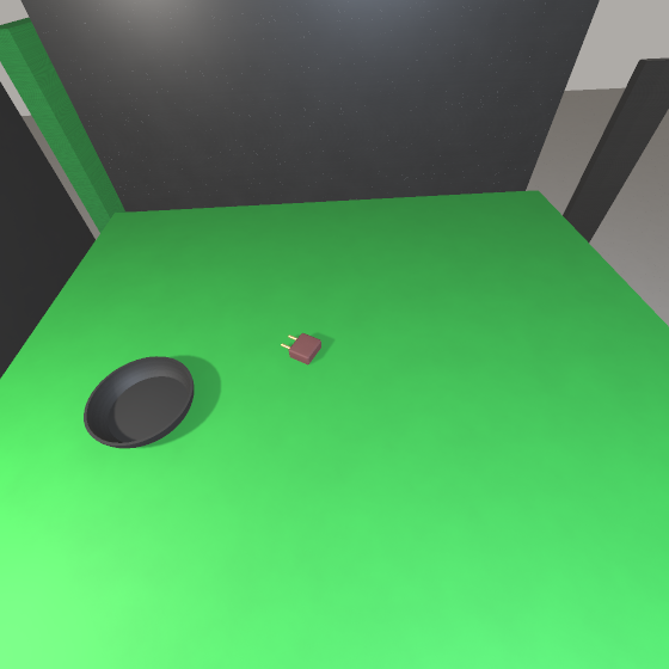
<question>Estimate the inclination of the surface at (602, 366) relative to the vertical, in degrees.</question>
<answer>90</answer>
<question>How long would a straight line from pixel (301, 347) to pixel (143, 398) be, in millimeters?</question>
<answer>220</answer>
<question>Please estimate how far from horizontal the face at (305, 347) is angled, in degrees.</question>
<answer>1</answer>
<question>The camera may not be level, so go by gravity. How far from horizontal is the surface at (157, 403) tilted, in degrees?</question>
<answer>0</answer>
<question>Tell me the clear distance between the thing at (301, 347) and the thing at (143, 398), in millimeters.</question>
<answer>128</answer>
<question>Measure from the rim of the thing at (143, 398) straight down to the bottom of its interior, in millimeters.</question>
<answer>26</answer>
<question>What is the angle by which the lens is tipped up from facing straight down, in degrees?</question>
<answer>42</answer>
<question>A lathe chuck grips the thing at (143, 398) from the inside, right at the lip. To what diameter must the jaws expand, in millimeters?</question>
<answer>122</answer>
